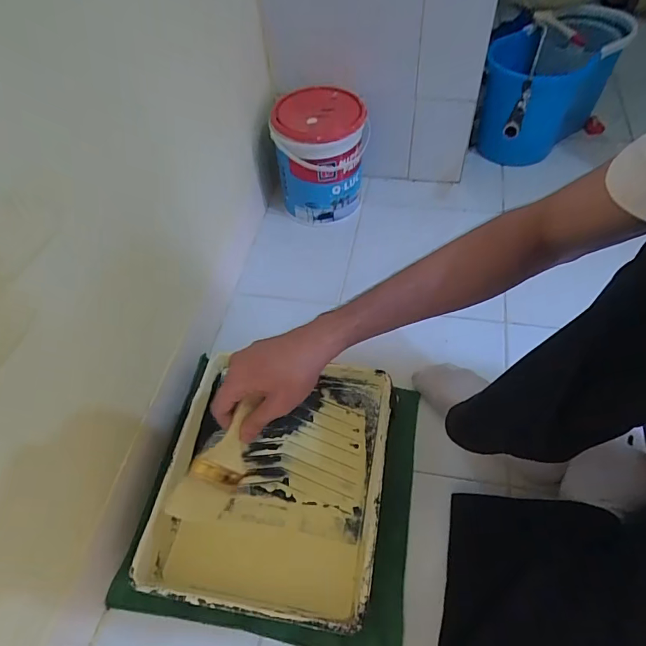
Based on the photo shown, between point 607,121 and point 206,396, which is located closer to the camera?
point 206,396

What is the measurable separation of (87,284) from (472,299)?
0.44m

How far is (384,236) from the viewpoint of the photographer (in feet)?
3.52

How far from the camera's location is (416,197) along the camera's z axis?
3.384ft

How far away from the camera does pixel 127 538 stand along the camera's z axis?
1.926 ft

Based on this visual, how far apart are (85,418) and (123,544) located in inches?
7.19

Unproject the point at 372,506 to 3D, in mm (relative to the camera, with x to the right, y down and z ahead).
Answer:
(62, 230, 528)

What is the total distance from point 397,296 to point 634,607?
0.39 metres

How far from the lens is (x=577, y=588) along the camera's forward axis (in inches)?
17.63

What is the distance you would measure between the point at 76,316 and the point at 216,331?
0.907ft

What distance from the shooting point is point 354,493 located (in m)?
0.58

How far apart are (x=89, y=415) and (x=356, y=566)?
417 mm

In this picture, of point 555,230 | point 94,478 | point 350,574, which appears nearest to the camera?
point 555,230

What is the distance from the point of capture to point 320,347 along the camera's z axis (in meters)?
0.41

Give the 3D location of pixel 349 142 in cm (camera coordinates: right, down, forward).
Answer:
(4.8, -32.3, 84.2)

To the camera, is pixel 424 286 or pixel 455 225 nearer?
pixel 424 286

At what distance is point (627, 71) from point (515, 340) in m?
0.81

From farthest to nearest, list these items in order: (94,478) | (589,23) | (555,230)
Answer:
(589,23), (94,478), (555,230)

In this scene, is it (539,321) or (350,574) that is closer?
(350,574)

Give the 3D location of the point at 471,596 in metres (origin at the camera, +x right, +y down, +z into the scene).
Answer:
(0.170, 0.313, 0.473)

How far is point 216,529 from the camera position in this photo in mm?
563

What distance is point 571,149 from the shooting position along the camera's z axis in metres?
1.13

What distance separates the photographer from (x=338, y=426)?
24.80 inches
